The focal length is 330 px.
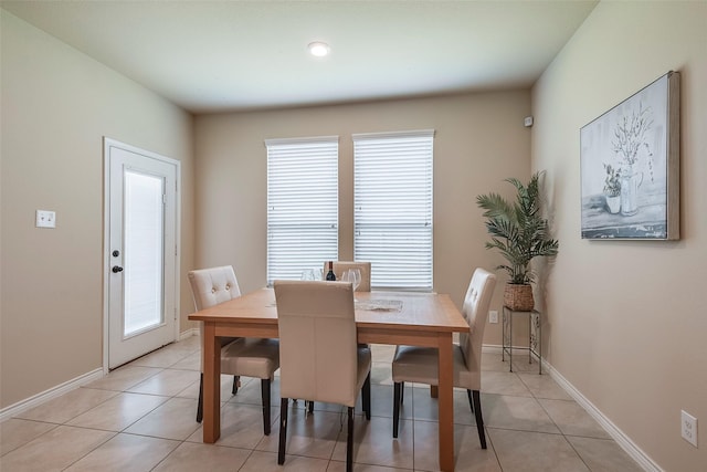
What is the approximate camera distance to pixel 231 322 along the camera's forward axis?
1.85 metres

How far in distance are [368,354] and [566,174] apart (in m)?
2.07

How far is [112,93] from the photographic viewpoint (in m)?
2.92

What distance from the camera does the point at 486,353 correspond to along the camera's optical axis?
3355 mm

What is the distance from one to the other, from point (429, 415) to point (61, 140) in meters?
3.38

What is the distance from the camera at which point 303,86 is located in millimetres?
3250

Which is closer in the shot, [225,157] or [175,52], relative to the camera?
[175,52]

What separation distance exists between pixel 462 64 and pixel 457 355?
2387 millimetres

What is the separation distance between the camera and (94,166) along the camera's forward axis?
9.04ft

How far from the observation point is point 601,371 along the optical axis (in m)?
2.09

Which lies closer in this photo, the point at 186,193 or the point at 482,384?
the point at 482,384

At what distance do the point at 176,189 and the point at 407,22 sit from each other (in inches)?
115

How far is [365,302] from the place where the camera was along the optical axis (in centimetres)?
223

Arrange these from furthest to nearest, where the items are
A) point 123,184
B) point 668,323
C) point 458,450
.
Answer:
point 123,184, point 458,450, point 668,323

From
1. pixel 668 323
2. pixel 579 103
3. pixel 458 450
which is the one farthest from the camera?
pixel 579 103

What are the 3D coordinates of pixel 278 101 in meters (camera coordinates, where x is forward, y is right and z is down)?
(3.58, -0.82, -1.48)

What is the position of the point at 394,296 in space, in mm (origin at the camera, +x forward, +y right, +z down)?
(2441, 310, 455)

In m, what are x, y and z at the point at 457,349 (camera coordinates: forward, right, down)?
(2.17, 0.69, 0.76)

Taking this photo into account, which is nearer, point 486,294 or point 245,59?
point 486,294

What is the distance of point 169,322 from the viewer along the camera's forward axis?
3.62m

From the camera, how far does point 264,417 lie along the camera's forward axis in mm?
1968

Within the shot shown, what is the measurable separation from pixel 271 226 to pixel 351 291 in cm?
251

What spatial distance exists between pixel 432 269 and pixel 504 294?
0.73 meters
